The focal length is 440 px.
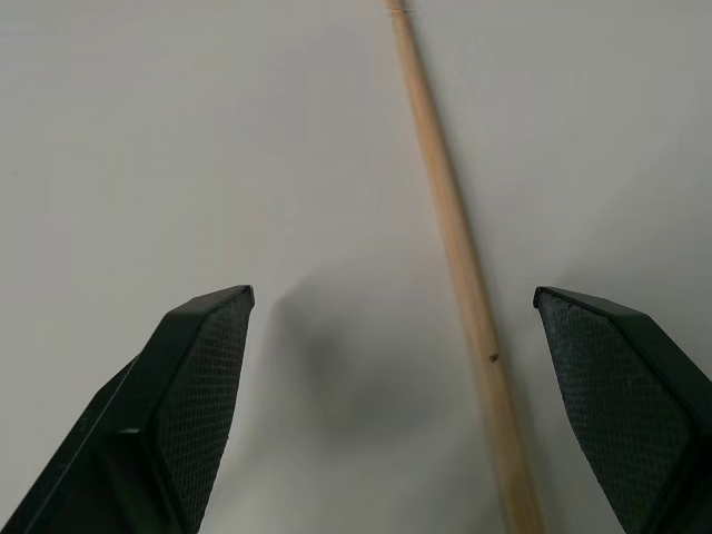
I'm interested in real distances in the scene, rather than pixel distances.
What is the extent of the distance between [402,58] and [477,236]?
0.211 ft

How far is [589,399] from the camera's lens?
79 mm

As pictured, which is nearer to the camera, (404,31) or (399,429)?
(399,429)

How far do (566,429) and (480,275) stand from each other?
0.04m

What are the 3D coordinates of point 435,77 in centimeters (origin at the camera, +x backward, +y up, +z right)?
(-13.7, 6.1, 2.6)

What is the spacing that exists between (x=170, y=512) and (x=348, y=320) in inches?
2.34

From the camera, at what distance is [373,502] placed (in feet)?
0.30

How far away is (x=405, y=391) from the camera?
0.341 ft

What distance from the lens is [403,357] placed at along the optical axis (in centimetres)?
10.7

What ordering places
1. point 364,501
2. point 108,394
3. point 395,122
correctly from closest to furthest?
1. point 108,394
2. point 364,501
3. point 395,122

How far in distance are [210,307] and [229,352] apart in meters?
0.01

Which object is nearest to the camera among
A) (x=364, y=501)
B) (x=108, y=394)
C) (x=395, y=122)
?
(x=108, y=394)

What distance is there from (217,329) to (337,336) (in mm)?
38

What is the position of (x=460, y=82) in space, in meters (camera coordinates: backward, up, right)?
(-0.136, 0.058, 0.033)

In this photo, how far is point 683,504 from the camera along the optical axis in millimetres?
58

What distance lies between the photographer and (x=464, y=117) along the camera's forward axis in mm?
131

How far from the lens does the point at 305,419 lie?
0.10 metres

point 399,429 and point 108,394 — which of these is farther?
point 399,429

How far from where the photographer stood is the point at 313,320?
4.42 inches

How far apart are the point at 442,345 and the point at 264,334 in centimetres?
4.4

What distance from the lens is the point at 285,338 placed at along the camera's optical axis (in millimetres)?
111

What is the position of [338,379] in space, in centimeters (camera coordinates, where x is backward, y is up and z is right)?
(-10.6, -2.6, -0.4)

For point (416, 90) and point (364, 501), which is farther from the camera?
point (416, 90)
